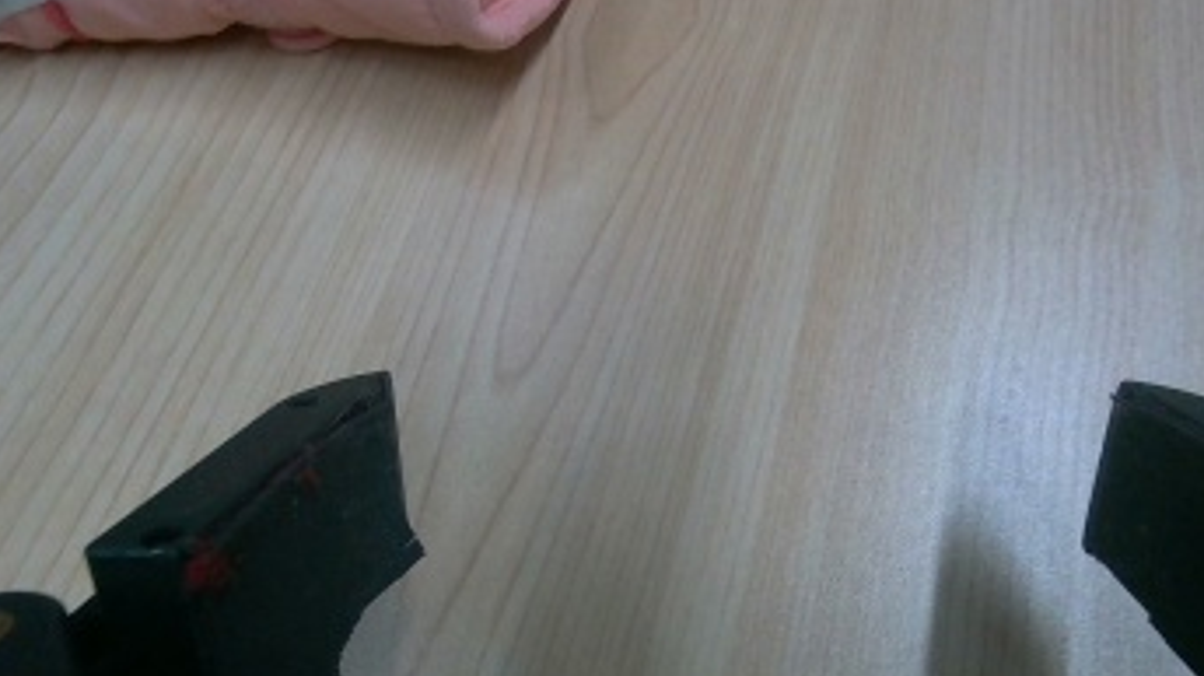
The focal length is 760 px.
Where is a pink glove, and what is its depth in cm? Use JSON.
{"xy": [414, 5], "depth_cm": 14.1}
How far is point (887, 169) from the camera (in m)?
0.145
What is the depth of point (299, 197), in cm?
15.0
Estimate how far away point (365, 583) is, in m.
0.085
